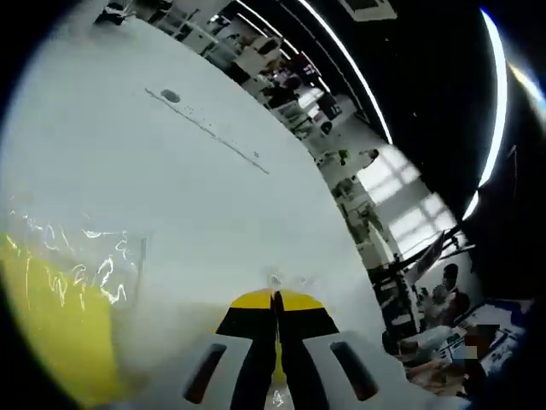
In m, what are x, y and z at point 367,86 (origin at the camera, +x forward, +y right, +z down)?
(3.165, 2.123, -2.769)

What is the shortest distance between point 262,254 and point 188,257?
0.097 meters

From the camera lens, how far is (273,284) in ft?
0.642

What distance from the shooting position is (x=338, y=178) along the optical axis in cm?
447.2

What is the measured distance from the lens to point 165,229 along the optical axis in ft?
0.437

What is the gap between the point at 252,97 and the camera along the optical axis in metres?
0.734

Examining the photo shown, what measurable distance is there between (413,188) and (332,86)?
13.892 feet

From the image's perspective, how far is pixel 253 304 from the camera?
0.281 ft

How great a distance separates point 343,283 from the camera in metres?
0.344

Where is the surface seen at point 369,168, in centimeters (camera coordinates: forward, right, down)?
(476.7, 275.7, -107.9)

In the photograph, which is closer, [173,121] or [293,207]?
[173,121]

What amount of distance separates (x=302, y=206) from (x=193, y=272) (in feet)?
1.017

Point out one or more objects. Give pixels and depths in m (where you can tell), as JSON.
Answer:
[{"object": "table", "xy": [171, 188], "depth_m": 0.160}, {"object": "yellow block", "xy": [51, 333]}]

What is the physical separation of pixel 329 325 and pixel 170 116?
0.296m

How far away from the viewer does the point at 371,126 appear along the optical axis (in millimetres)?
5158

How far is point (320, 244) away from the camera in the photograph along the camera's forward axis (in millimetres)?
363

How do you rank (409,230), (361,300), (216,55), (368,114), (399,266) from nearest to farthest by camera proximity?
(361,300), (399,266), (216,55), (409,230), (368,114)

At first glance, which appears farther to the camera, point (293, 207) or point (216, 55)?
point (216, 55)
